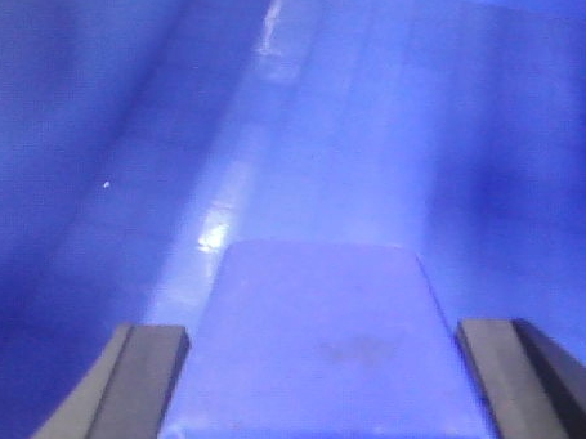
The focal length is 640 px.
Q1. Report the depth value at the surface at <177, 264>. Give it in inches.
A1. Somewhere near 13.2 inches.

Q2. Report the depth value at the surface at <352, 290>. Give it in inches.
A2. Somewhere near 4.2 inches.

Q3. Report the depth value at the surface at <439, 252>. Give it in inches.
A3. Somewhere near 13.5 inches.

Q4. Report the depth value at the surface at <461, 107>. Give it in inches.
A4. Somewhere near 15.8 inches.

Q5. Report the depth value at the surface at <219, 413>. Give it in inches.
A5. Somewhere near 3.2 inches.

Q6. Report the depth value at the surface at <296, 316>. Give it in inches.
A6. Somewhere near 3.9 inches.

